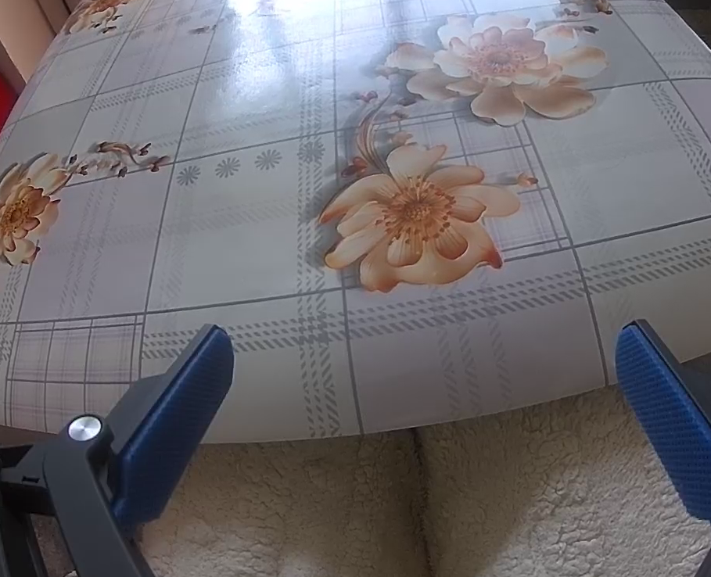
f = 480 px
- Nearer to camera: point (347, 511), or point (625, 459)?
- Point (625, 459) is closer to the camera.
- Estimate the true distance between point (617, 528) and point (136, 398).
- Approximately 7.6 inches.
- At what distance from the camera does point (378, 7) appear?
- 12.2 inches from the camera.
